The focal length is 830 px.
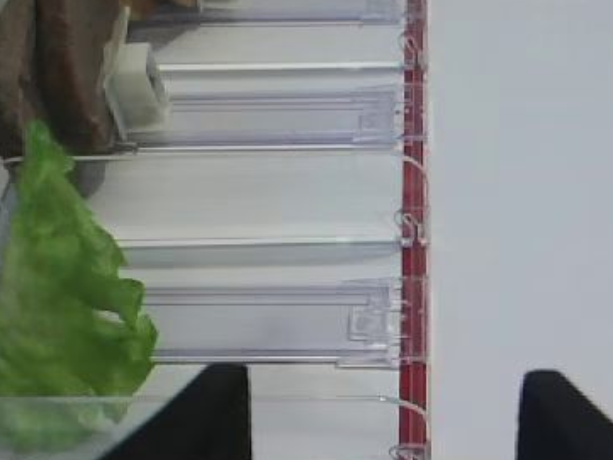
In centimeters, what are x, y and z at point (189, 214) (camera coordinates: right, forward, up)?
(-5.2, 37.8, 0.7)

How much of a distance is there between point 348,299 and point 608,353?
0.104 m

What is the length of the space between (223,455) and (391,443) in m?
0.207

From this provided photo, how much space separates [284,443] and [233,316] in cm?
6.0

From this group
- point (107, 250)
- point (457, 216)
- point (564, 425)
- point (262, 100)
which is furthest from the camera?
point (262, 100)

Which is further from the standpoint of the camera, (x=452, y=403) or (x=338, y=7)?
(x=338, y=7)

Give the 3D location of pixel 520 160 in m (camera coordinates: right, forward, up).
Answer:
(0.096, 0.367, 0.032)

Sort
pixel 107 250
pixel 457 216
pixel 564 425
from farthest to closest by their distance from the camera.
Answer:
pixel 457 216 → pixel 107 250 → pixel 564 425

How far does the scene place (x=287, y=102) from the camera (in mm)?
413

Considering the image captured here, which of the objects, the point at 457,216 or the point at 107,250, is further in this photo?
the point at 457,216

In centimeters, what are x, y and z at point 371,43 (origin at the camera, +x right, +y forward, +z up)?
(3.3, 42.9, 9.7)

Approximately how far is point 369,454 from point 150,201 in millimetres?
158

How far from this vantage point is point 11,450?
32.6 centimetres

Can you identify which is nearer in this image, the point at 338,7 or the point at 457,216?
the point at 457,216

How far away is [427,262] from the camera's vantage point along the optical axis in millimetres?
341

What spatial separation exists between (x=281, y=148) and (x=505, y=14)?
14.3 cm

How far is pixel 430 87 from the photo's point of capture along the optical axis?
0.403 metres

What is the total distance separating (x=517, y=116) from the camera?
1.258 feet

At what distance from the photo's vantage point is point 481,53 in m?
0.412

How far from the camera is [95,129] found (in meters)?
0.361

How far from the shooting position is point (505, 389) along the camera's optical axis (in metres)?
0.305

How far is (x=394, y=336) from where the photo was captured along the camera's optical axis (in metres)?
0.324

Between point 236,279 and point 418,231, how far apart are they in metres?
0.079
